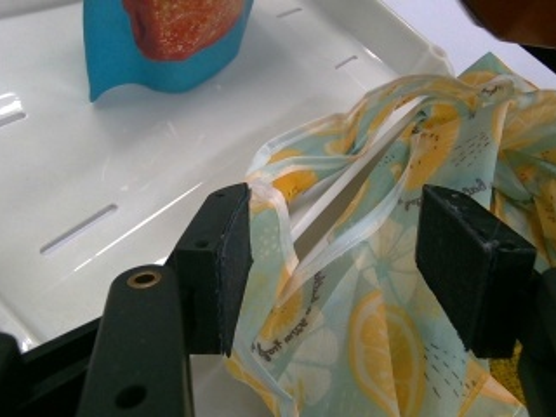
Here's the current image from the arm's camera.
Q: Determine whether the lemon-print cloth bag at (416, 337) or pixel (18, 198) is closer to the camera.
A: the lemon-print cloth bag at (416, 337)
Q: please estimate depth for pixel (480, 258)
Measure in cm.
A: ~7.3 centimetres
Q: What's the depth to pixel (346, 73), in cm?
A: ~29.3 centimetres
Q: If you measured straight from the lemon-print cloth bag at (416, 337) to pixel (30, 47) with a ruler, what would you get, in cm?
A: ~23.4 centimetres
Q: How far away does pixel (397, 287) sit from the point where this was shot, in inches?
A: ~5.6 inches
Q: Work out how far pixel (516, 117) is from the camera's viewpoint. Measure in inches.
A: ~6.8 inches
